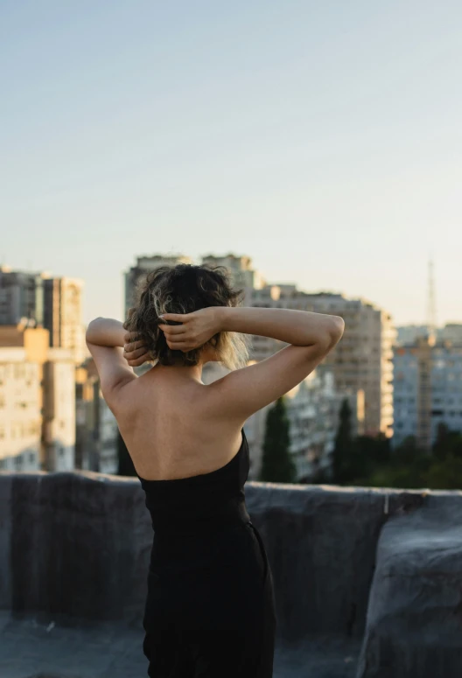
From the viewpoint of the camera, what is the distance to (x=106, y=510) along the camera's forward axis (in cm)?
367

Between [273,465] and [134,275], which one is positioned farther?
[134,275]

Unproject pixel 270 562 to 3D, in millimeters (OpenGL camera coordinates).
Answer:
(149, -833, -3467)

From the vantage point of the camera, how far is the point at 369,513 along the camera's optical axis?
3.46 m

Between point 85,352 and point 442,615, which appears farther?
point 85,352

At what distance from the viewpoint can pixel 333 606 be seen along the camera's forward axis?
3.44 m

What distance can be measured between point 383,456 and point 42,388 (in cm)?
3038

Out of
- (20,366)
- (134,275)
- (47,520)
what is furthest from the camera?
(134,275)

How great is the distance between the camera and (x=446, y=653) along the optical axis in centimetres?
272

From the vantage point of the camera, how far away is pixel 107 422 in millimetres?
53688

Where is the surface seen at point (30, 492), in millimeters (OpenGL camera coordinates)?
(-819, -624, -3787)

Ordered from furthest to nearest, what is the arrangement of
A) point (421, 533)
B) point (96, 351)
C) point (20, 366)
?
point (20, 366), point (421, 533), point (96, 351)

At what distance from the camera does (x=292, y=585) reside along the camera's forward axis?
3.47m

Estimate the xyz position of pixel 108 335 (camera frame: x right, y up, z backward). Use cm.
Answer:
(-31, 1, -235)

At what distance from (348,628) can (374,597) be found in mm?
622

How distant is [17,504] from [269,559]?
108 centimetres

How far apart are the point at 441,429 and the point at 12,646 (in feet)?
242

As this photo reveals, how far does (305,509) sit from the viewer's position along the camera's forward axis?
3490 mm

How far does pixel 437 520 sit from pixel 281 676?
78cm

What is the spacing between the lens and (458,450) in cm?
5869

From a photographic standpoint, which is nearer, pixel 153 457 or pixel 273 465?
pixel 153 457

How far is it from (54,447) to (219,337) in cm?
4395

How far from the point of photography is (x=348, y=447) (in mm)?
59812
